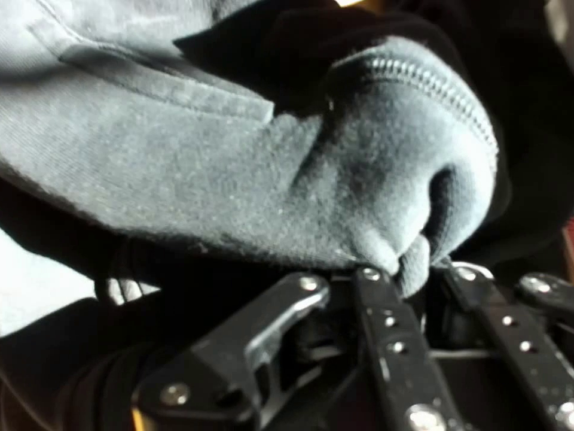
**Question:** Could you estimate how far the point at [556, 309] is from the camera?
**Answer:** 11.2cm

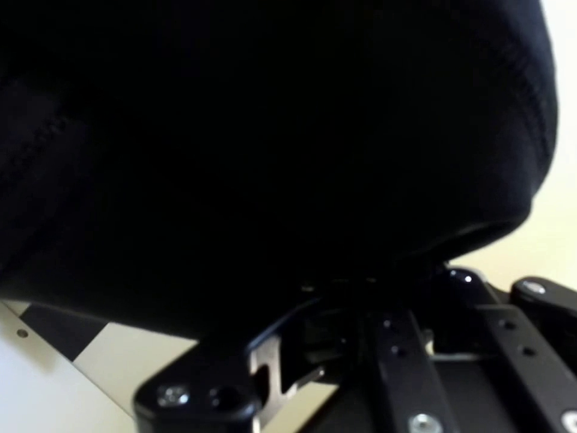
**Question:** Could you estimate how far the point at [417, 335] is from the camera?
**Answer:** 9.3cm

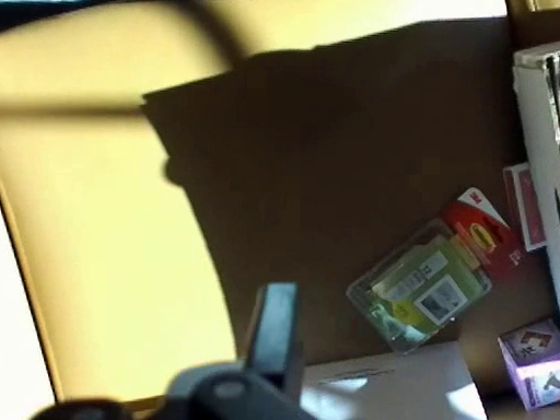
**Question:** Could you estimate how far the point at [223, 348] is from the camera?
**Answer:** 89.6cm

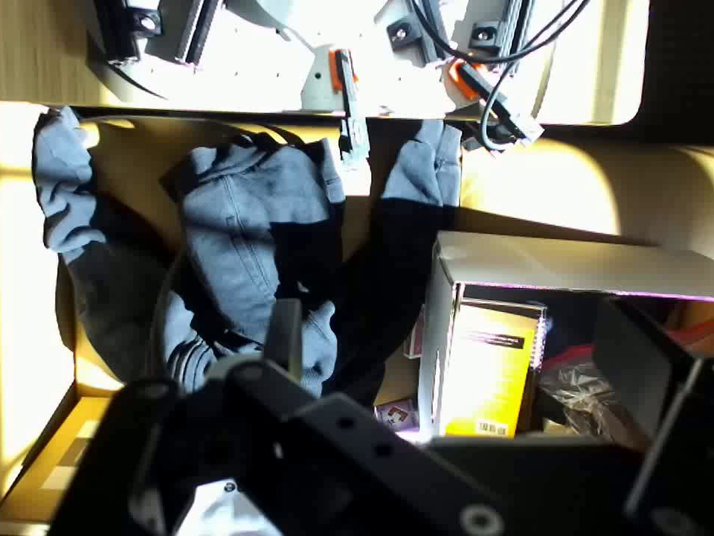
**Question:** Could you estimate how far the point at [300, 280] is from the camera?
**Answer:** 72.8cm

